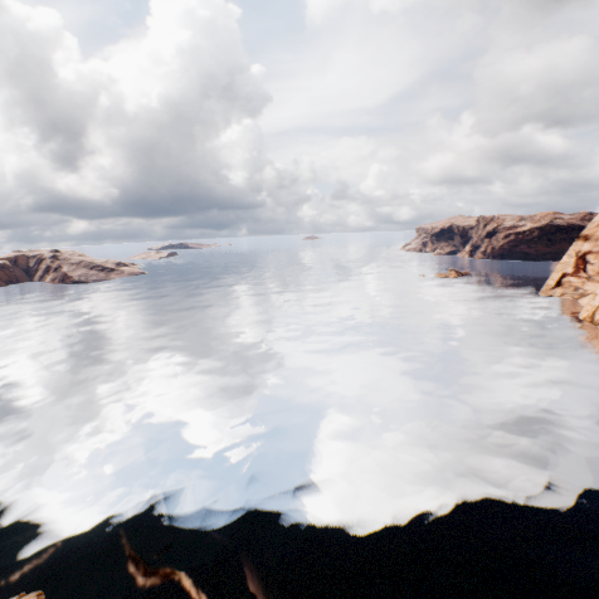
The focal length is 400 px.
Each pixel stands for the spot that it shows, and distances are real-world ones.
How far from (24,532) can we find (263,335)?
39469mm

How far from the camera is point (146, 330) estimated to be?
212ft

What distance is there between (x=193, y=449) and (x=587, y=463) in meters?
26.6

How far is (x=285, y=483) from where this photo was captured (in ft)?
84.6

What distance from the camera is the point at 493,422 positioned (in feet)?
108

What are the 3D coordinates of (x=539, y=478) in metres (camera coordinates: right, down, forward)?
(14.65, 11.04, 25.93)

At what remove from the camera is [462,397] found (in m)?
37.4

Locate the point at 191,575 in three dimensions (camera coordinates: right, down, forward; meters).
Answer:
(-5.17, 13.11, 19.23)

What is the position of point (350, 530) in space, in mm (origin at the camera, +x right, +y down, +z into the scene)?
(2626, 12267, 21910)

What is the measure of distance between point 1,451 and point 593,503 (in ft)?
131

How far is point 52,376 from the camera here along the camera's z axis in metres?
45.2

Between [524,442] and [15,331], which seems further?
[15,331]

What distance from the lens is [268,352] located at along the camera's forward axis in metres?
51.3

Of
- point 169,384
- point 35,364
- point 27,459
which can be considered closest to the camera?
point 27,459

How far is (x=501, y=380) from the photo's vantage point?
40870mm

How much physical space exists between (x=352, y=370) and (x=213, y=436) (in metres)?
18.2

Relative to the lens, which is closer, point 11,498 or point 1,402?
point 11,498

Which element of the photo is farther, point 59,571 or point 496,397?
point 496,397

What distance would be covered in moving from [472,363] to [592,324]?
26.3 meters

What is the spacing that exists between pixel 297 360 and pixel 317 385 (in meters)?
7.83

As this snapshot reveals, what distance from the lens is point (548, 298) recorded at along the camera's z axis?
7706 centimetres

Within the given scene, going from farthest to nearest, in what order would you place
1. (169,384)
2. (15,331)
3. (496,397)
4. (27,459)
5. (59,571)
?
(15,331) → (169,384) → (496,397) → (27,459) → (59,571)

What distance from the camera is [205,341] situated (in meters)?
57.2
